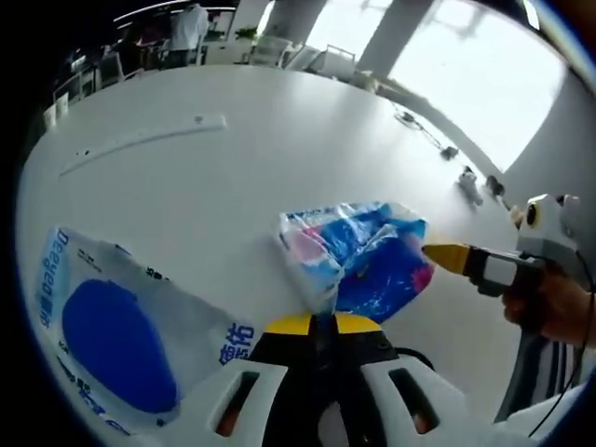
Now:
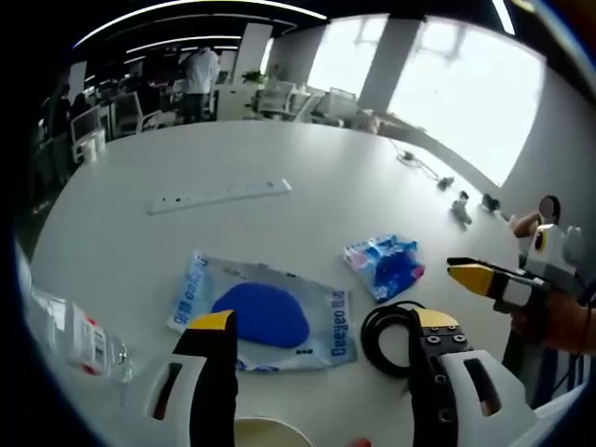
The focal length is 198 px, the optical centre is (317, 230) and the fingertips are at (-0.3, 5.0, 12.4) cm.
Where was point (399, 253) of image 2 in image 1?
[393, 242]
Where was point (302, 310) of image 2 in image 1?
[163, 347]
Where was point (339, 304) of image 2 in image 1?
[237, 357]
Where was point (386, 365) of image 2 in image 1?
out of view
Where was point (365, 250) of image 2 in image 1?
[327, 227]
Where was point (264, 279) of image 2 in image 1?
[120, 276]
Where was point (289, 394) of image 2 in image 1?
out of view
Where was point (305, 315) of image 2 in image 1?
[169, 359]
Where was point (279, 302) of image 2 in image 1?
[127, 323]
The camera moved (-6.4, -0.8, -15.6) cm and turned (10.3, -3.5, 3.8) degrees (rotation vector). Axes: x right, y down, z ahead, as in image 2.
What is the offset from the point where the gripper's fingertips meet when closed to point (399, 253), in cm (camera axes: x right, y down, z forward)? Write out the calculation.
Match in image 1: (393, 242)
Lens distortion: too large to triangulate
Depth ≈ 31.6 cm
Right of the camera ≈ 14.1 cm
Down from the camera ≈ 4.0 cm
From the fingertips = (right, down, depth) - fingertips = (14.1, 4.0, 31.6) - (-0.3, 5.0, 12.4) = (14.4, -1.0, 19.2) cm
Between the fingers? no
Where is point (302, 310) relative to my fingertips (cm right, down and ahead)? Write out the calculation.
Match in image 1: (163, 347)
Lens distortion: too large to triangulate
Depth ≈ 22.3 cm
Right of the camera ≈ -1.8 cm
Down from the camera ≈ 9.6 cm
From the fingertips = (right, down, depth) - fingertips = (-1.8, 9.6, 22.3) - (-0.3, 5.0, 12.4) = (-1.5, 4.6, 9.9) cm
Between the fingers? no
